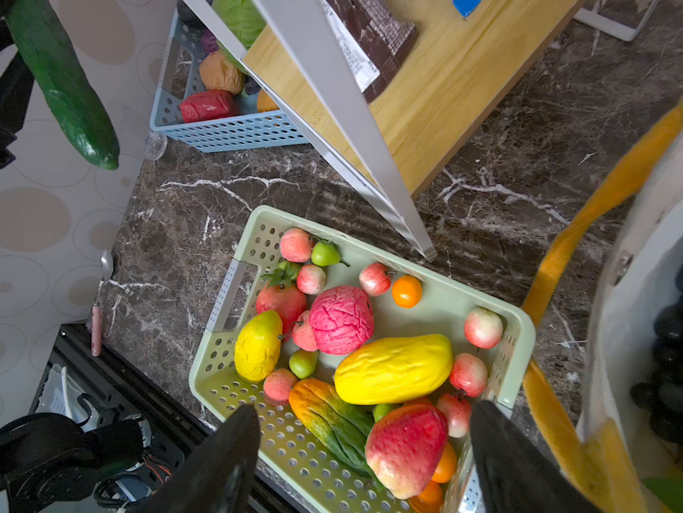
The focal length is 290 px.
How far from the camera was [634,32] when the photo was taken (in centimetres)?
25.3

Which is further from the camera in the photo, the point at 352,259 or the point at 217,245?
the point at 217,245

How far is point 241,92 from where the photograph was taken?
1.569 feet

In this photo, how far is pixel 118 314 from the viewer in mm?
544

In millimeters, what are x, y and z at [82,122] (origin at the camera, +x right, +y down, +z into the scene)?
(-171, -84, 206)

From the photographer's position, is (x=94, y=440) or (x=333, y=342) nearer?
(x=333, y=342)

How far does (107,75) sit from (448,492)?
2.603 ft

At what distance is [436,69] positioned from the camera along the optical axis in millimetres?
173

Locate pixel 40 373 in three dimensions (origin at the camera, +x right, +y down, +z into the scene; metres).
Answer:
(-0.577, 0.212, 0.609)

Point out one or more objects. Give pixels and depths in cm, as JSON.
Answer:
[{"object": "pink-handled spoon", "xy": [96, 310], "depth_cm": 55.1}]

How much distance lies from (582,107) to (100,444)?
26.83 inches

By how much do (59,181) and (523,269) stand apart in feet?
2.44

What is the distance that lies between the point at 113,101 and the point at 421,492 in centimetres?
75.4

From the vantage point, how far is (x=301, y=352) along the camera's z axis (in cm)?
33.9

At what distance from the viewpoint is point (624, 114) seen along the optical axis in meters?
0.25

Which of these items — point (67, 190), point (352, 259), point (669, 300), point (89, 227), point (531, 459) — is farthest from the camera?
point (89, 227)

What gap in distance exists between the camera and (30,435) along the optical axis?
1.158ft

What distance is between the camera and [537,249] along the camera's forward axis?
27.0 cm
